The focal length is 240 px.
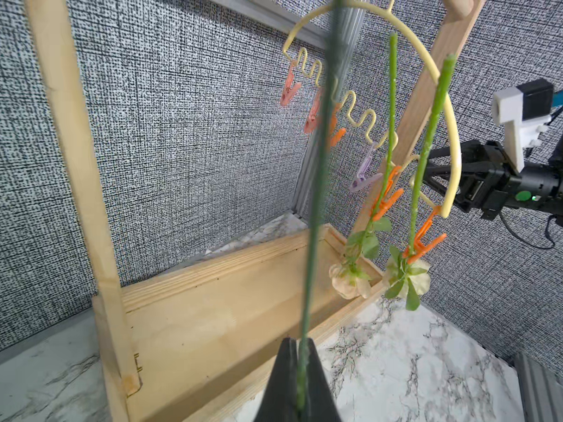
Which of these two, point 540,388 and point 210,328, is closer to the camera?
point 210,328

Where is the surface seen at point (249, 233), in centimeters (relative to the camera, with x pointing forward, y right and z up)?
(65.4, -8.6, -5.9)

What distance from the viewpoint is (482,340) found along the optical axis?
0.584 metres

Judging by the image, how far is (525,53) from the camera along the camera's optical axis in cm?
42.8

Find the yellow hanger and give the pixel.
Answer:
(455, 156)

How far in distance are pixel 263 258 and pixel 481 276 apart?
21.15 inches

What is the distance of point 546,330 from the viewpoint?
50.0cm

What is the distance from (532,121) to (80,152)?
0.438m

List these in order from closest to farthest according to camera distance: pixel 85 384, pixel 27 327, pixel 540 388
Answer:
pixel 85 384 → pixel 27 327 → pixel 540 388

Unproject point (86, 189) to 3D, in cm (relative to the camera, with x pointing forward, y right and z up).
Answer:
(17.8, -14.0, 1.4)

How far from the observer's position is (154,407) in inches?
12.64

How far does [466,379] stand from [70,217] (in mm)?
773

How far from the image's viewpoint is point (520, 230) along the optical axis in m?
0.488

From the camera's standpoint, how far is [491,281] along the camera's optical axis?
1.783 ft

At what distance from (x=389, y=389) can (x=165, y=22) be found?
659 mm

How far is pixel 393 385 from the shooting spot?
41.7 cm

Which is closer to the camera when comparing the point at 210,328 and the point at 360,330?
the point at 210,328

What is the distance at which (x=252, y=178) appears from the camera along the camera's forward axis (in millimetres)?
620
